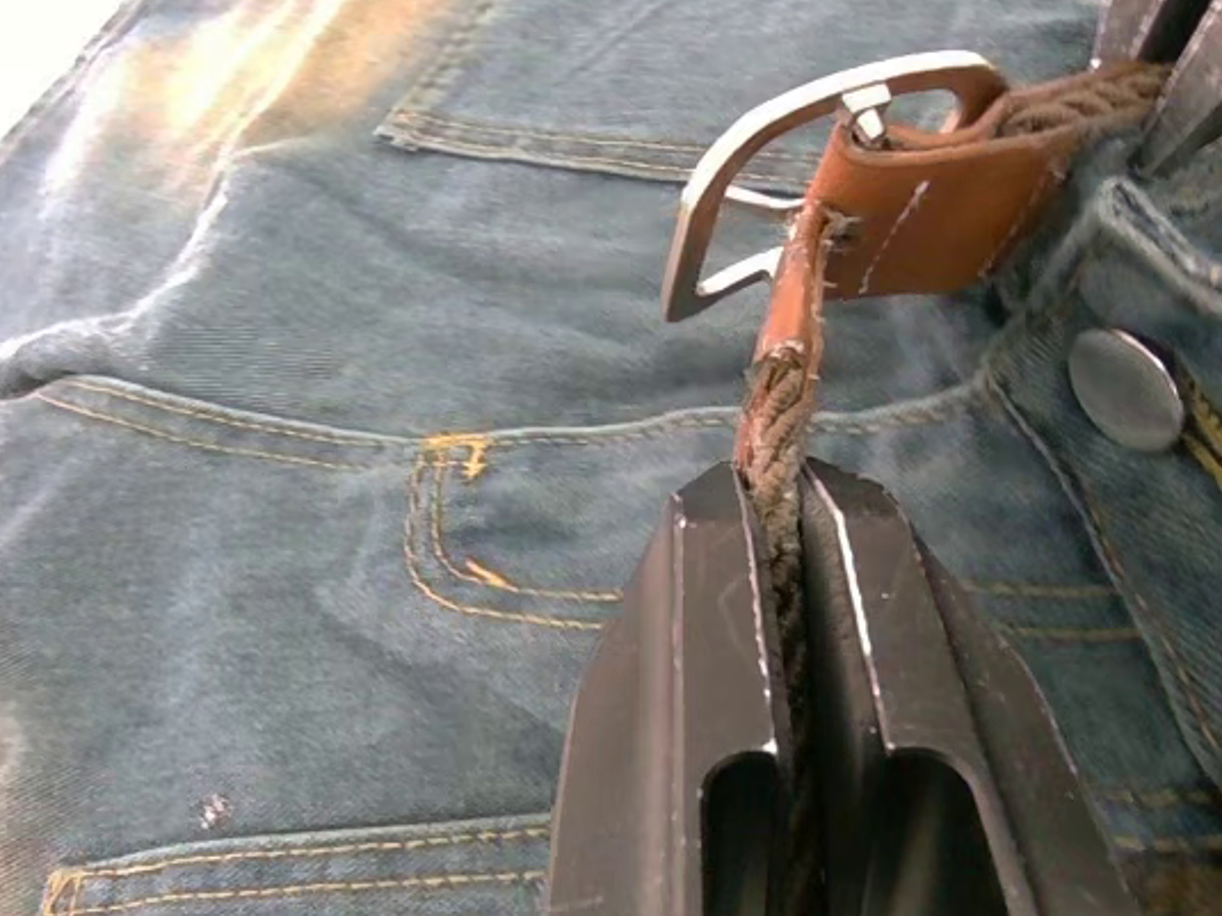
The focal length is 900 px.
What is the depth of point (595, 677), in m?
0.069
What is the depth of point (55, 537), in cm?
19.9
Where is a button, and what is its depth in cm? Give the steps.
Position in the image: (1124, 389)
Opposite edges: (1075, 340), (1175, 440)
Span in pixels = √((1175 - 1075)² + (440 - 340)²) = 141 px
Real span ≈ 1.9 cm
Depth = focal length × real span / span in pixels = 900 × 1.9 / 141 = 12.1 cm
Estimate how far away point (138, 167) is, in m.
0.300
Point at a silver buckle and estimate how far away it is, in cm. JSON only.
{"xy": [866, 87], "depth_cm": 10.5}
